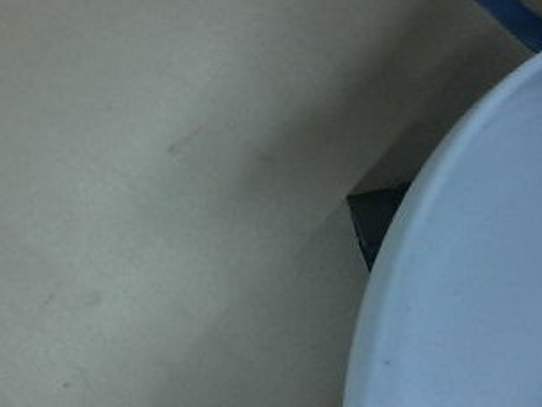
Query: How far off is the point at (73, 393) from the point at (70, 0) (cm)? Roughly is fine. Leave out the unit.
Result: 14
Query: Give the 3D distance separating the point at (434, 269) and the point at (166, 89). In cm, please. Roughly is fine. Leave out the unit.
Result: 11
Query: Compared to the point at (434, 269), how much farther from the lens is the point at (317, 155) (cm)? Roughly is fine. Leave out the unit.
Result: 6
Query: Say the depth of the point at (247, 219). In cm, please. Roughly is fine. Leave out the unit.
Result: 29
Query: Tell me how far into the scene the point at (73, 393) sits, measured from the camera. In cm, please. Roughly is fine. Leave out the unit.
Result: 30
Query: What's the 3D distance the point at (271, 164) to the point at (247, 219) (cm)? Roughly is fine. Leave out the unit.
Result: 2
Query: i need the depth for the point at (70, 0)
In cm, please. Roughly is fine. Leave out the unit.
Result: 27
